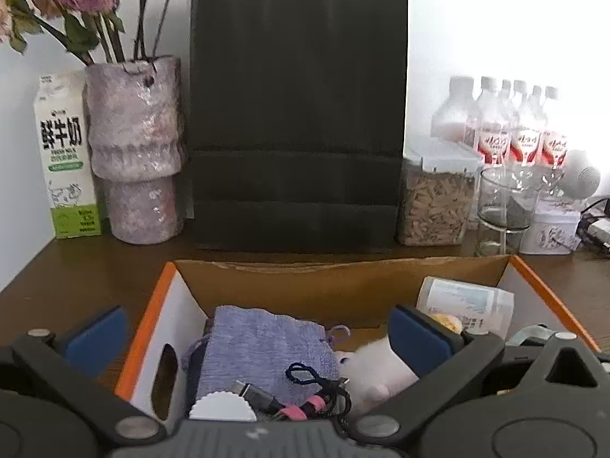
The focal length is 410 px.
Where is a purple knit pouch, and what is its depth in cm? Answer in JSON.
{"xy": [267, 346], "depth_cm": 28.5}
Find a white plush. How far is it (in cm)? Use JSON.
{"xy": [378, 375], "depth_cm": 25.3}
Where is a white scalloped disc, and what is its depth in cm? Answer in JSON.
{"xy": [220, 407], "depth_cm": 22.3}
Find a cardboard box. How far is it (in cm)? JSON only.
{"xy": [147, 333], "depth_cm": 26.6}
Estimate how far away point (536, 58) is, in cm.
50.1
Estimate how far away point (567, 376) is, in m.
0.069
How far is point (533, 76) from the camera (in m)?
0.512
